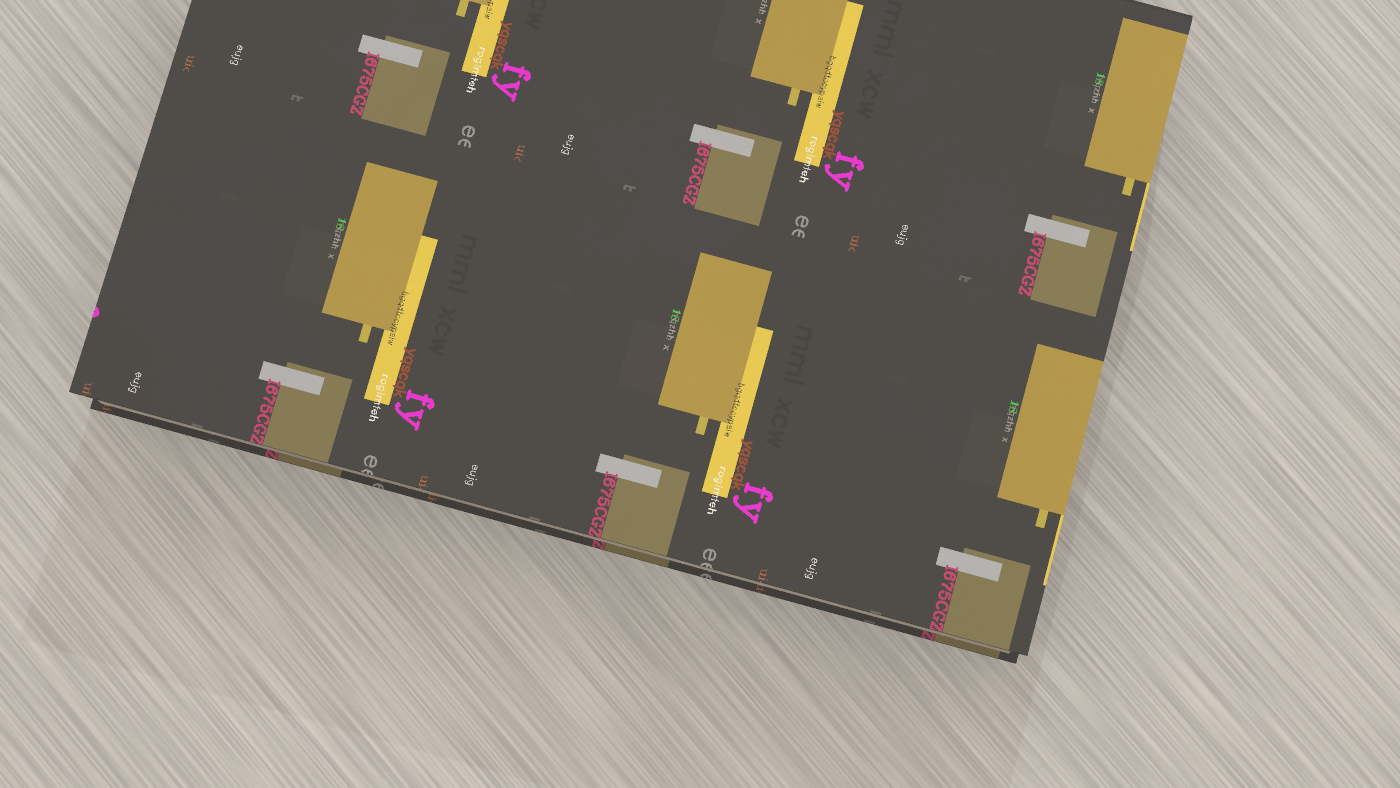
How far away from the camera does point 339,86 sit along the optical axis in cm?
60.7

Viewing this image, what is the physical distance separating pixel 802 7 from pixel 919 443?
0.091 m

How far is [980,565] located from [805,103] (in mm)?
98

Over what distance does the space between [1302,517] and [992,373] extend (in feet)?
0.238

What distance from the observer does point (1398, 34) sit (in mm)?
632

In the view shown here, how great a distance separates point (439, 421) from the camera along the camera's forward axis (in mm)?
596

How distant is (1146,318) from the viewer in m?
0.622

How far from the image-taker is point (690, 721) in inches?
23.98

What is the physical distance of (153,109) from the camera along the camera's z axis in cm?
62.9

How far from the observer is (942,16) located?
23.99 inches

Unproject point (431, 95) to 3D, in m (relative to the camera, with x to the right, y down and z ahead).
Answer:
(-0.053, -0.059, 0.607)

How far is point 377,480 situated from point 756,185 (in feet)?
0.317

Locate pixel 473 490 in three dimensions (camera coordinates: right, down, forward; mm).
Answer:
(-44, 19, 594)

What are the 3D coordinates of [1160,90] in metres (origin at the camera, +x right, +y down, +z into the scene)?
(0.091, -0.060, 0.607)

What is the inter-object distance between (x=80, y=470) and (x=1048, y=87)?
8.23 inches

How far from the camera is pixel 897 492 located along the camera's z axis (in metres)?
0.594

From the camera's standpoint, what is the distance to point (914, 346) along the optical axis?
1.964ft

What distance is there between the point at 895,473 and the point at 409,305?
3.96 inches
